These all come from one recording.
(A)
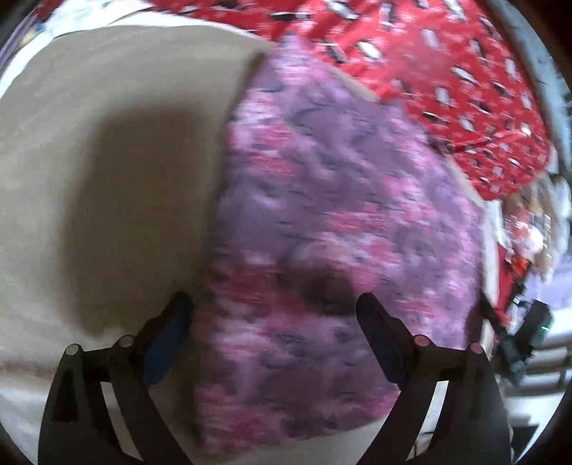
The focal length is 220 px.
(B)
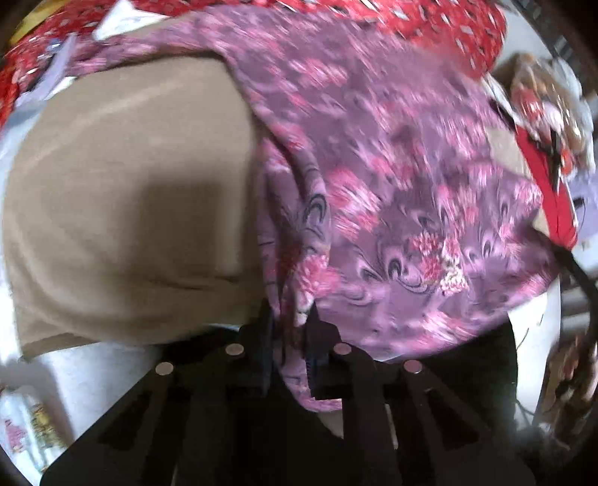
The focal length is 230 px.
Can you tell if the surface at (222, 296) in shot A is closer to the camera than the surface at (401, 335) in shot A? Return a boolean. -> False
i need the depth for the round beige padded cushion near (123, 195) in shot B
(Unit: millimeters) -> 124 millimetres.
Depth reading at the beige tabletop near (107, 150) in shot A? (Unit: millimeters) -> 88 millimetres.
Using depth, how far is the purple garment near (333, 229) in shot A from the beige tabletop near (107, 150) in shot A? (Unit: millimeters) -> 140 millimetres.
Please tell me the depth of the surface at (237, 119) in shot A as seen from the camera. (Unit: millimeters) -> 113 millimetres.
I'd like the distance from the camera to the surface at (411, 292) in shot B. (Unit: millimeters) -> 141 millimetres.
